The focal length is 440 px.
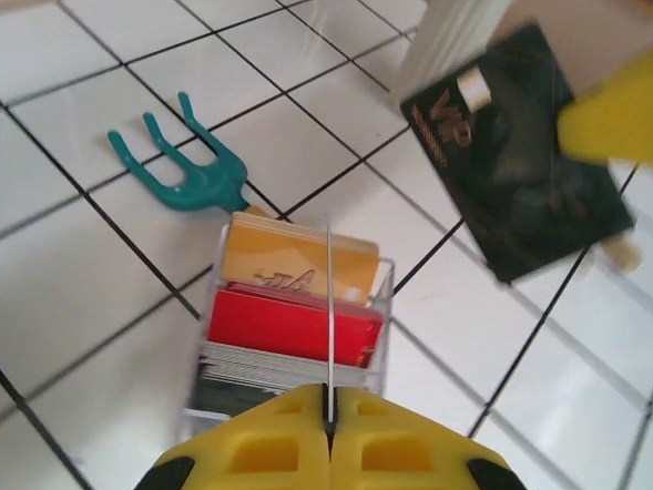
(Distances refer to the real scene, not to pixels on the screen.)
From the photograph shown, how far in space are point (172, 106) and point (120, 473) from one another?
0.901 ft

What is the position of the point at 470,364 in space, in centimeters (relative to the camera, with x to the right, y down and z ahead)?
(10.3, 8.5, 31.2)

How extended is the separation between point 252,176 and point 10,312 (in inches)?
7.24

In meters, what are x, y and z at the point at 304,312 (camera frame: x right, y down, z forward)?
(-0.012, 0.036, 0.234)

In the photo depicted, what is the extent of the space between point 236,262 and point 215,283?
0.020m

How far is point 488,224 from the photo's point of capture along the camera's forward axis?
170mm

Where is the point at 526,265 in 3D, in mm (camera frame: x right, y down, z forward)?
(78, 8, 170)

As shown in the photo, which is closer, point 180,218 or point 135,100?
point 180,218

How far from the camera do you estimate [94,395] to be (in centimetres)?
24.1

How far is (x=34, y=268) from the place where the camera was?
268 millimetres

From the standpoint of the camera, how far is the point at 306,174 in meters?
0.365

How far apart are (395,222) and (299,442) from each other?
30.5 centimetres

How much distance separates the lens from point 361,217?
1.169ft

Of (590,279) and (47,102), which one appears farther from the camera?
(590,279)

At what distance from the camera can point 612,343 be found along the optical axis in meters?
0.355

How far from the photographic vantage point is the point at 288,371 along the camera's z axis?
0.218 m

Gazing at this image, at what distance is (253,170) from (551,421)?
288mm

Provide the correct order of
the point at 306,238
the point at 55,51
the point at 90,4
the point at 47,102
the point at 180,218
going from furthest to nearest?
the point at 90,4 > the point at 55,51 > the point at 47,102 > the point at 180,218 > the point at 306,238

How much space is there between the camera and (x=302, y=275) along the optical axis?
247 mm

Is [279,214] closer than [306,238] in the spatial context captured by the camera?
No

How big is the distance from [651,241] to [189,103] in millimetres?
457

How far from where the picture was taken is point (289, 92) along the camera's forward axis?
0.413 meters

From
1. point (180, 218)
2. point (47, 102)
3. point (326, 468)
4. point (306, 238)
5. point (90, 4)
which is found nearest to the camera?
point (326, 468)
